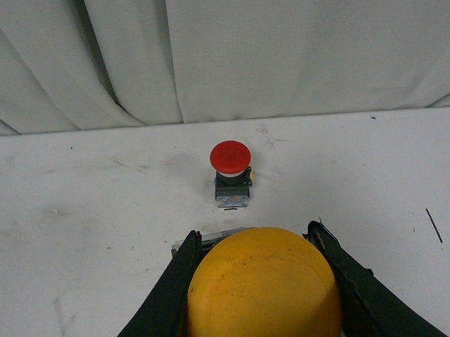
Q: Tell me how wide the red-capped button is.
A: 37 millimetres
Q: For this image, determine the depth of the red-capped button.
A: 299 millimetres
